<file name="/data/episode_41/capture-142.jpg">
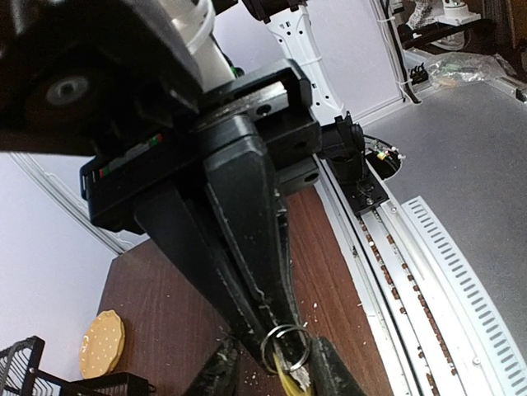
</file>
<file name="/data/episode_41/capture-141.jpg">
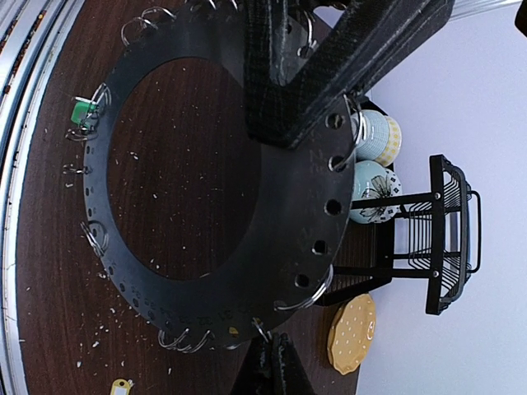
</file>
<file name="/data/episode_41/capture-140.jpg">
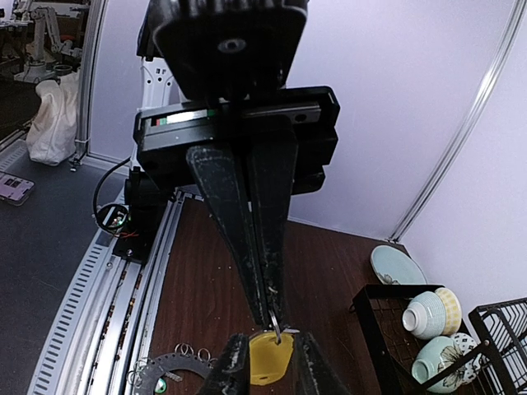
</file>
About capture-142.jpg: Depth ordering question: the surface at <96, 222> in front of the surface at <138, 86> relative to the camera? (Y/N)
N
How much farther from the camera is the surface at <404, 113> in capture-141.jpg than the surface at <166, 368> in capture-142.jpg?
22 cm
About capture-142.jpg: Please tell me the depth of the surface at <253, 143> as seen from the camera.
~8 cm
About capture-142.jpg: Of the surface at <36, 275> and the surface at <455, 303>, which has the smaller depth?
The surface at <455, 303>
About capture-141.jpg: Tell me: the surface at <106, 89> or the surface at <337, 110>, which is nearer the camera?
The surface at <337, 110>
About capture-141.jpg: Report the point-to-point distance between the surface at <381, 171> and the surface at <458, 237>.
~24 cm
